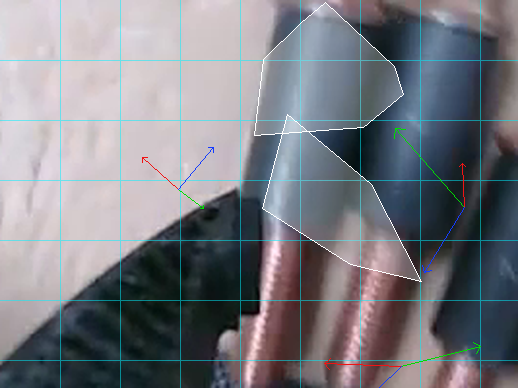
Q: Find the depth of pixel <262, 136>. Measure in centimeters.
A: 14.5
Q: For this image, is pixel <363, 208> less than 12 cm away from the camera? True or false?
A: False.
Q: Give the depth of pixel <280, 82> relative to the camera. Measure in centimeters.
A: 14.2
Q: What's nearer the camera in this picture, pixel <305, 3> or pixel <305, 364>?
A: pixel <305, 3>
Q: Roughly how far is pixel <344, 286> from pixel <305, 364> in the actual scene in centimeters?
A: 1.6
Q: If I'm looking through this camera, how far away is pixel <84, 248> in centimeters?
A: 15.3
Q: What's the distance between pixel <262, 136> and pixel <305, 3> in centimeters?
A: 2.3
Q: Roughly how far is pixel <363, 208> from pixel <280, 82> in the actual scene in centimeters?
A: 2.6
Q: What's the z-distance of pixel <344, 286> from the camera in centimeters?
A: 15.7
